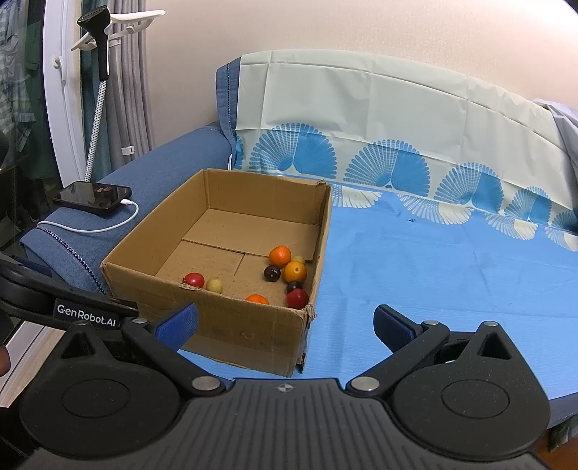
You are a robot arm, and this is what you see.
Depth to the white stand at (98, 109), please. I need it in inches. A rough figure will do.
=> The camera is 25 in from the white stand at (98, 109).
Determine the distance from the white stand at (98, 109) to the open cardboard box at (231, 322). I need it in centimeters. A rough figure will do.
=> Estimated: 83 cm.
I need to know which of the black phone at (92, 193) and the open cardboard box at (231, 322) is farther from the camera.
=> Farther: the black phone
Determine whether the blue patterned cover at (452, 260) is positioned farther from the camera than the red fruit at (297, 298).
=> Yes
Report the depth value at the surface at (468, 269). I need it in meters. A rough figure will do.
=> Roughly 0.52 m.
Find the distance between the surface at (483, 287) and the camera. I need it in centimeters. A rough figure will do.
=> 47 cm from the camera.
